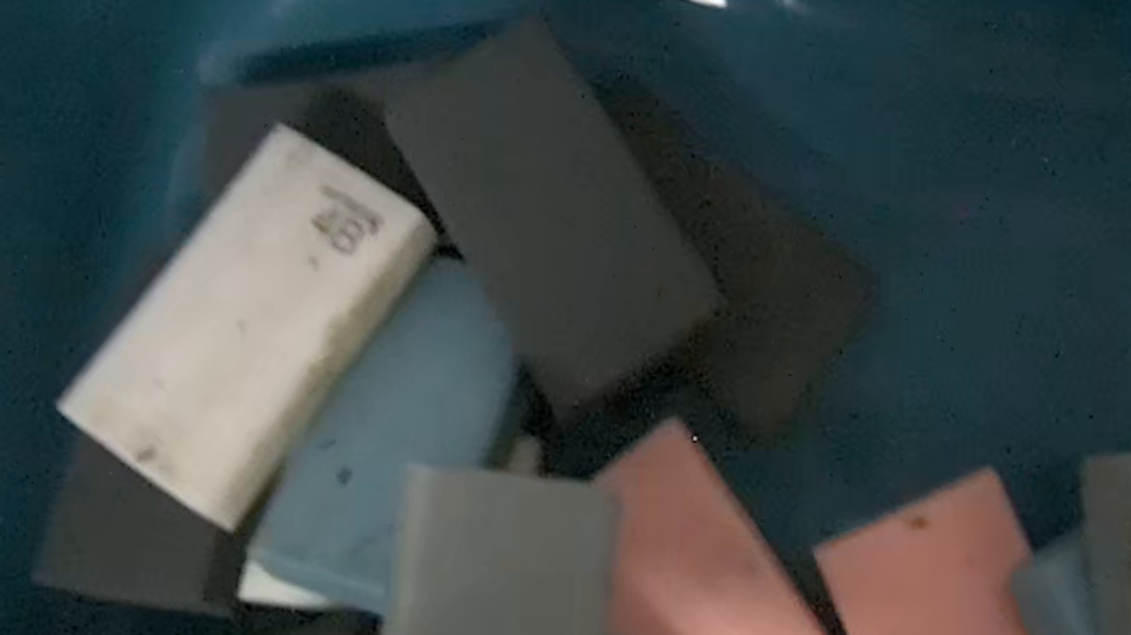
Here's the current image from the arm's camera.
For this image, determine the depth of the dark eraser seen at (600, 286).
14.3 centimetres.
Could a parallel gripper set to 5.9 centimetres close around the dark eraser seen at (600, 286)? (yes/no)
Yes.
Give an estimate of the overall length of the dark eraser seen at (600, 286).
4.6 centimetres.
